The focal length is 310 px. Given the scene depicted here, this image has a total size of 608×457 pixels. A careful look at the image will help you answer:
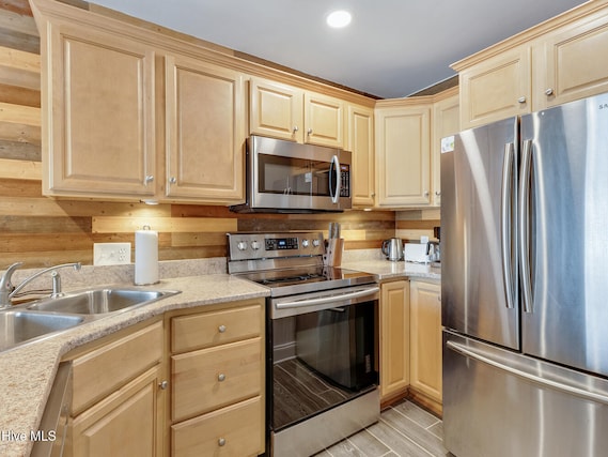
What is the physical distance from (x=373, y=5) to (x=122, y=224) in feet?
6.06

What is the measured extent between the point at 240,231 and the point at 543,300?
1684mm

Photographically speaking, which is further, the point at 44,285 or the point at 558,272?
the point at 44,285

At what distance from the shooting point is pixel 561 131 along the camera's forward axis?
126 centimetres

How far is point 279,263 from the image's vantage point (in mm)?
2220

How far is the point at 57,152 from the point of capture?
1.36 meters

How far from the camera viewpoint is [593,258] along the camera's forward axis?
1.19 meters

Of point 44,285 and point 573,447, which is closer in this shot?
point 573,447

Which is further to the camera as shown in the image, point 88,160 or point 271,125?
point 271,125

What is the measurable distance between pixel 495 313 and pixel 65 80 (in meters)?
2.20

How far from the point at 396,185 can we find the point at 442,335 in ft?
3.88

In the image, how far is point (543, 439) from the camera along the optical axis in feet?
4.35

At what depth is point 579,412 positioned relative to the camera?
48.5 inches

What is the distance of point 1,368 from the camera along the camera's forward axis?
72 cm

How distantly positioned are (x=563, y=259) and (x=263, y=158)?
4.93 feet

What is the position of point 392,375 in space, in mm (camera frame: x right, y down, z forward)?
(590, 976, 2107)

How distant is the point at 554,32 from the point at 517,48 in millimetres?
151

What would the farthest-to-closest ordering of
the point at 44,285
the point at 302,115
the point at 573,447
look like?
the point at 302,115, the point at 44,285, the point at 573,447

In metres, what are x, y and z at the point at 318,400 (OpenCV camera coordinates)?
(0.08, 0.96, 1.76)

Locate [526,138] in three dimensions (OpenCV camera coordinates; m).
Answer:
(0.94, -0.38, 1.35)

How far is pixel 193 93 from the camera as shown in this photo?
1700 millimetres

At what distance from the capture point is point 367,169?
2.44 meters

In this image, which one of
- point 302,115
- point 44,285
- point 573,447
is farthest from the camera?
point 302,115
